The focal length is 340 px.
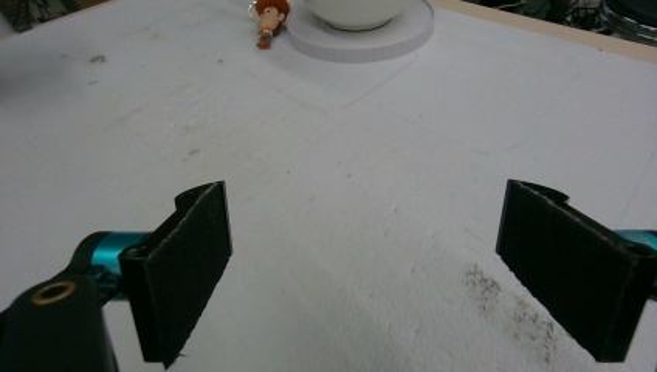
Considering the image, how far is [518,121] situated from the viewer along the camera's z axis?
0.262 m

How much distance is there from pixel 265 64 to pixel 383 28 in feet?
0.423

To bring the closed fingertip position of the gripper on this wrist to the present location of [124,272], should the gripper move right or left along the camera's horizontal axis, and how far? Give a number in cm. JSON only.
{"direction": "left", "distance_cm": 4.7}

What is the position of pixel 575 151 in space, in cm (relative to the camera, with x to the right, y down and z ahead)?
(17.6, -2.4, 23.8)

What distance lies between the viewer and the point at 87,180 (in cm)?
25.8

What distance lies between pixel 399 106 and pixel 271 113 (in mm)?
109

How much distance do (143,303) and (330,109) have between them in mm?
245

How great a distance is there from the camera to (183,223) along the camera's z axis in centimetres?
7.6

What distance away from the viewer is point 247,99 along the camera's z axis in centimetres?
31.0

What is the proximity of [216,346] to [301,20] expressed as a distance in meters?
0.343

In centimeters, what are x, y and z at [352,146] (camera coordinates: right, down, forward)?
(1.9, -3.0, 25.7)

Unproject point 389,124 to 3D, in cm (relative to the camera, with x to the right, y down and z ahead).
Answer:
(4.9, -4.9, 26.9)

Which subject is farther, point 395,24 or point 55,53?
point 55,53

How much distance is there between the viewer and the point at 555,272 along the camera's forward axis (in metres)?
0.078

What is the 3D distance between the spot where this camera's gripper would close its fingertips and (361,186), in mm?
118

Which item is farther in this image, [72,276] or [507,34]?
[507,34]

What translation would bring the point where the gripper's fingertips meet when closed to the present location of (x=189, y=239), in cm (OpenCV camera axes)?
(-4.1, 0.6, -3.5)

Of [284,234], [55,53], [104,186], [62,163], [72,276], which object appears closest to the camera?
[72,276]

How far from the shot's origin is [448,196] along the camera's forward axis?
21.9 centimetres

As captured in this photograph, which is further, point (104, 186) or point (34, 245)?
point (104, 186)

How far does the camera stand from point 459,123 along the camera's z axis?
0.868 feet

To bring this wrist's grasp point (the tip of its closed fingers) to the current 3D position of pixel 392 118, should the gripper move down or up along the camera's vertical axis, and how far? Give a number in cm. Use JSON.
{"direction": "up", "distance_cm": 6.1}

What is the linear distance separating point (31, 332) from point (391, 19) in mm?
390

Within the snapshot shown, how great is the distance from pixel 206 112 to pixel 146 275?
10.45 inches

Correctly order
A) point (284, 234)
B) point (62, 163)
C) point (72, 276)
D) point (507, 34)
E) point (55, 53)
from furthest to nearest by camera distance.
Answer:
point (55, 53) → point (507, 34) → point (62, 163) → point (284, 234) → point (72, 276)

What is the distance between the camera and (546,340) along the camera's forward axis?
0.159 meters

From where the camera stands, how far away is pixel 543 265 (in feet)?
0.269
